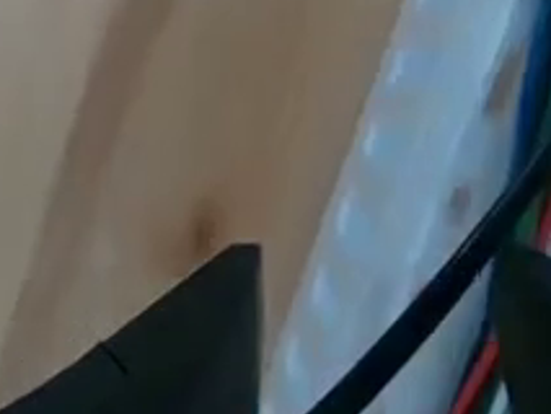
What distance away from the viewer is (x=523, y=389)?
0.096 metres

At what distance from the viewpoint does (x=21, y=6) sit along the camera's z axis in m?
0.147

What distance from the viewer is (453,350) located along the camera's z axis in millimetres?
172

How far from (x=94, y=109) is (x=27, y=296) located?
38 mm

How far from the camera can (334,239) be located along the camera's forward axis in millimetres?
164

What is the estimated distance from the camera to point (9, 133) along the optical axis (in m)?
0.152

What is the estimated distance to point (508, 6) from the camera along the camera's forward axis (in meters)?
0.155

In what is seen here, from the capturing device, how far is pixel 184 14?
0.151m

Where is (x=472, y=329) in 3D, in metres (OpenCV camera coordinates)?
(0.040, 0.024, 0.171)

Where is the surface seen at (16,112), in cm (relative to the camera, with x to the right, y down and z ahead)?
(-4.7, -1.7, 15.2)

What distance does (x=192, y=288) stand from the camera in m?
0.088

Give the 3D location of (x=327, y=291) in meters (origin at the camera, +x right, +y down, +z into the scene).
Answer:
(0.010, 0.016, 0.165)

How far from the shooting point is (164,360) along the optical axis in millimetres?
73
